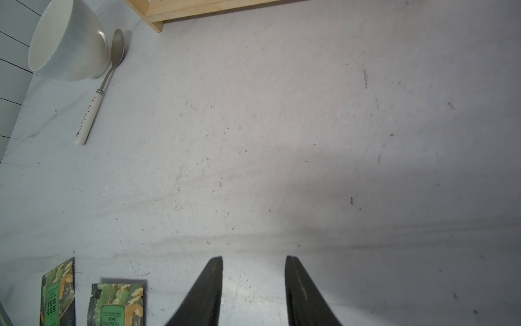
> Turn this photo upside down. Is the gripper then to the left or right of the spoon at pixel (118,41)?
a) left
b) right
a
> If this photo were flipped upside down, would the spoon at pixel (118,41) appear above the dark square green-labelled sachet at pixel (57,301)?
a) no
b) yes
a
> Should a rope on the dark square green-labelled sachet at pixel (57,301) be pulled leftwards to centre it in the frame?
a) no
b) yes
a
